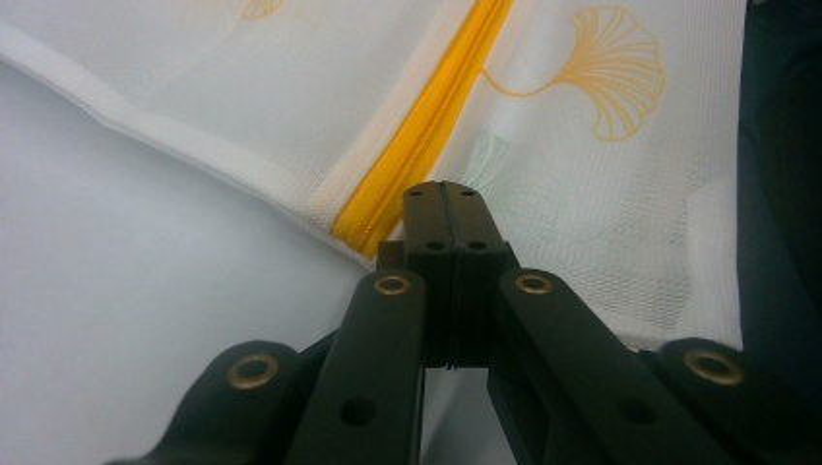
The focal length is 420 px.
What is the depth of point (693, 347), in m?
0.062
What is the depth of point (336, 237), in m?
0.104
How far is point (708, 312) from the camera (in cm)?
9.2
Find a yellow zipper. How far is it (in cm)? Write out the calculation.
Pixel: (425, 121)
Edges: (409, 110), (448, 135)
Apparent size = sqrt((448 - 409)**2 + (135 - 110)**2) = 46 px
True size ~ 1.3 cm
Distance = focal length * true size / apparent size = 420 * 1.3 / 46 = 11.9 cm
